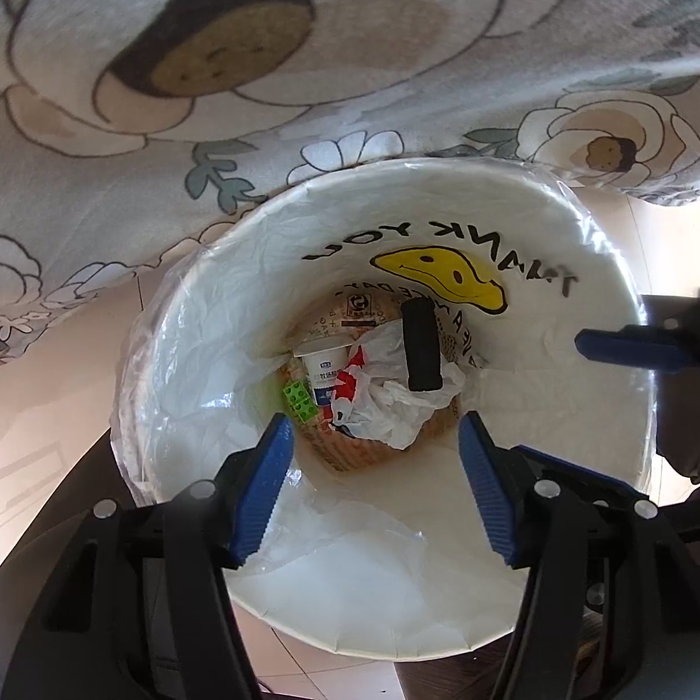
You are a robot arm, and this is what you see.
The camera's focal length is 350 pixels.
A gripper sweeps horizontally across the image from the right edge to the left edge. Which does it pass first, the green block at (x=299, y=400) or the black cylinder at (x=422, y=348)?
the black cylinder
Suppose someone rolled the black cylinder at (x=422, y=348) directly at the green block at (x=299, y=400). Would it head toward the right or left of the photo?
left
